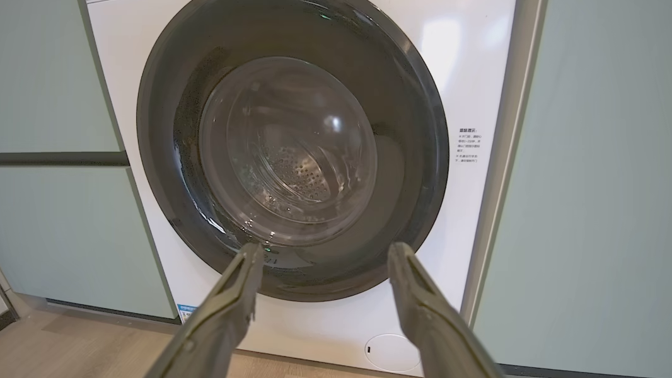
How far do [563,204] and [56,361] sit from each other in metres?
1.146

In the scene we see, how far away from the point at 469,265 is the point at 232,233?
423mm

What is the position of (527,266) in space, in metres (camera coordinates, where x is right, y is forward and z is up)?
(0.318, 0.524, -0.129)

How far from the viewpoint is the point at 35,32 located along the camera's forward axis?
490mm

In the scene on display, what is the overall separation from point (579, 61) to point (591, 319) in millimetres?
440

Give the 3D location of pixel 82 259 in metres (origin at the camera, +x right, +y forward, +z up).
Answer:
(-0.608, 0.697, -0.169)

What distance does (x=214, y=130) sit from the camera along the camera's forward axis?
514 mm

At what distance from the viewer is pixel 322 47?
428 millimetres

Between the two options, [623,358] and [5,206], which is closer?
[623,358]

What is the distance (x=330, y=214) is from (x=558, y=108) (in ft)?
1.198

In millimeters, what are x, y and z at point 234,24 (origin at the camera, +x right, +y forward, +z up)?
(-140, 424, 225)

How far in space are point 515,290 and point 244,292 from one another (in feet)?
1.925

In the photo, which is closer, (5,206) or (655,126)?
(655,126)

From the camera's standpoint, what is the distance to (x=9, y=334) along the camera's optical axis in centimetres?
78.8

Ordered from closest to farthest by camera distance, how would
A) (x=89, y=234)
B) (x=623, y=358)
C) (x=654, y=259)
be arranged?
(x=654, y=259), (x=623, y=358), (x=89, y=234)

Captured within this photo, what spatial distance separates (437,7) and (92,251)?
83.1 centimetres

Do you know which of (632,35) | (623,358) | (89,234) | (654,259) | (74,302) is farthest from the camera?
(74,302)

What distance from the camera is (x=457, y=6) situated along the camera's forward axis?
15.71 inches

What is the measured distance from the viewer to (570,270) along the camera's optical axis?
1.698 ft

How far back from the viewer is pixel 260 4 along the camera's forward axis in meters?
0.408

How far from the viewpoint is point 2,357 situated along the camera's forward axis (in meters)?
0.710

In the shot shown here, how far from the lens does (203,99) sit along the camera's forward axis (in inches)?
19.11

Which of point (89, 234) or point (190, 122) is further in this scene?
point (89, 234)
